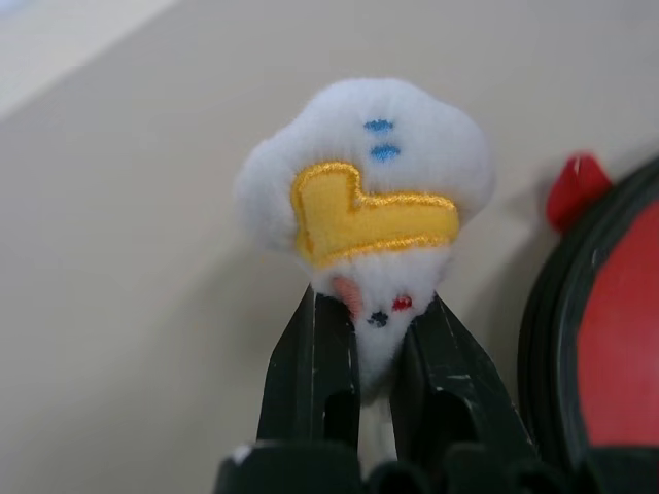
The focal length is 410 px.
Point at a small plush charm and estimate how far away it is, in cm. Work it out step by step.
Location: (365, 195)
Opposite edges: (243, 166), (442, 272)
Size in pixels = sqrt((442 - 243)^2 + (272 - 166)^2) = 225 px
Physical size: about 4.3 cm
Depth = focal length * physical size / size in pixels = 410 * 4.3 / 225 = 7.8 cm
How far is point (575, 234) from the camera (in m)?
0.130
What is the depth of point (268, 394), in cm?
6.2
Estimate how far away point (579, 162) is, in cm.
14.1
